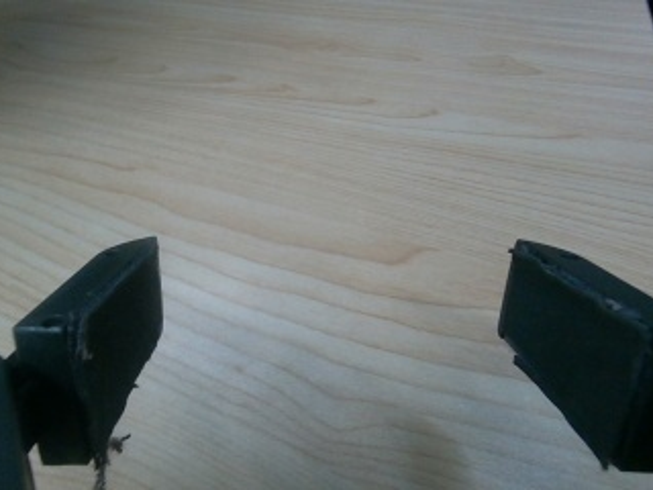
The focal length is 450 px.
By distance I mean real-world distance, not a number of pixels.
distance between the spot at pixel x=94, y=31 and the spot at pixel x=570, y=466: 38.1 cm
the spot at pixel x=472, y=307–the spot at pixel x=166, y=278 distance: 10.5 cm
farther object (the spot at pixel x=480, y=270 | the spot at pixel x=431, y=366): The spot at pixel x=480, y=270
farther object (the spot at pixel x=94, y=31 | the spot at pixel x=472, y=307): The spot at pixel x=94, y=31
the spot at pixel x=570, y=466/the spot at pixel x=409, y=248 closer to camera: The spot at pixel x=570, y=466
the spot at pixel x=166, y=278 depth value: 15.5 cm
